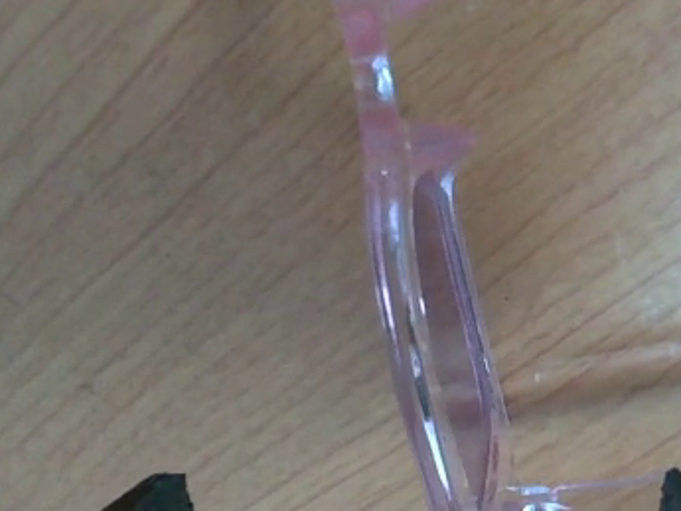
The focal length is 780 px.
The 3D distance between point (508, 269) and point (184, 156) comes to 2.3 inches.
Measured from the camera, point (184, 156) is 5.3 inches away.
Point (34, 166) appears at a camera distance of 5.5 inches.
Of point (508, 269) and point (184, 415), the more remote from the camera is point (184, 415).
